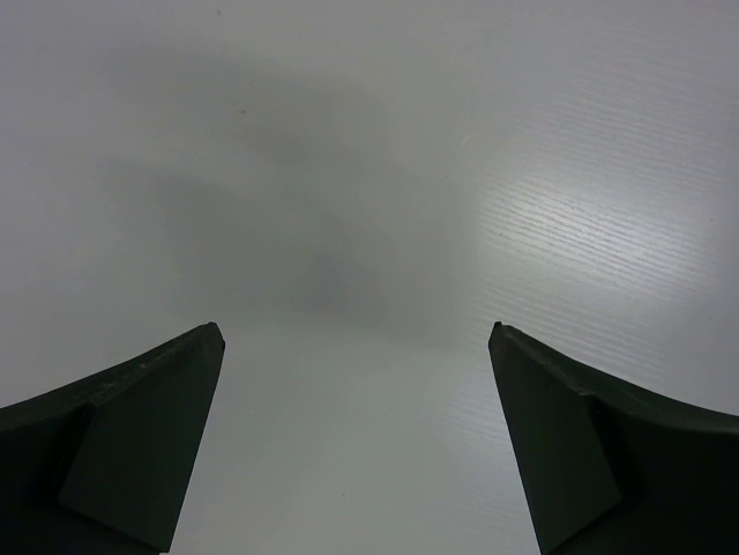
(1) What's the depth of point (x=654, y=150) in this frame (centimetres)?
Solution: 23.0 cm
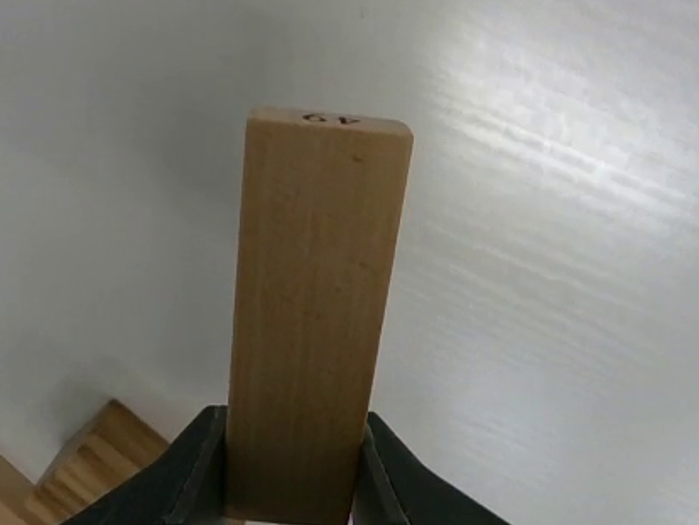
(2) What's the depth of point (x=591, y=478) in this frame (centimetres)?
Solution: 20.5 cm
